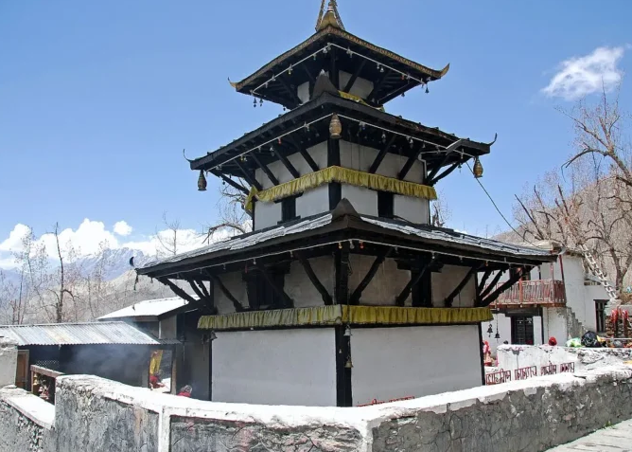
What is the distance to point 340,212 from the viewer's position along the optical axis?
29.2 feet

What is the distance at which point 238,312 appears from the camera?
1315 centimetres

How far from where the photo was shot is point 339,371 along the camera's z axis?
1033 cm

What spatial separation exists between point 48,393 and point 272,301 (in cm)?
631

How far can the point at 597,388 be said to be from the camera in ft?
29.9

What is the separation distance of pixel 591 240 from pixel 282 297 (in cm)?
6251

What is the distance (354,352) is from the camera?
34.9 feet

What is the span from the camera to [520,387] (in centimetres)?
732

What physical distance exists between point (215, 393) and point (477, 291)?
23.4 ft

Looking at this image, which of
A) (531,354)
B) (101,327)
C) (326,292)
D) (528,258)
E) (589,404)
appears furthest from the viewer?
(531,354)

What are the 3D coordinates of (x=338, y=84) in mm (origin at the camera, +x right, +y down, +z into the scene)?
(580, -3677, 14359)

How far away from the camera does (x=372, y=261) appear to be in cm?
1152

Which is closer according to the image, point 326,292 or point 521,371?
point 326,292

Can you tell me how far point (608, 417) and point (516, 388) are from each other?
11.2ft

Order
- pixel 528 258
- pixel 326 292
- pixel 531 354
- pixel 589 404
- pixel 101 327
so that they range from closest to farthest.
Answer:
pixel 589 404, pixel 326 292, pixel 528 258, pixel 101 327, pixel 531 354

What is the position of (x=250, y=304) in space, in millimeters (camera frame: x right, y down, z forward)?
(-1571, 1876, 13163)

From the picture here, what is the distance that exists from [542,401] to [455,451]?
7.70 ft

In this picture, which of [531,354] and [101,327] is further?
[531,354]

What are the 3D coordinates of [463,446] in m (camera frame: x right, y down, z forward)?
(1.62, 2.43, 6.05)

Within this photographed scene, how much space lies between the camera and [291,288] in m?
12.1

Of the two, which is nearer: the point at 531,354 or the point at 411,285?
the point at 411,285

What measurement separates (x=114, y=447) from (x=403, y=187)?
920 cm

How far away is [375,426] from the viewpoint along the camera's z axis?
16.5 feet
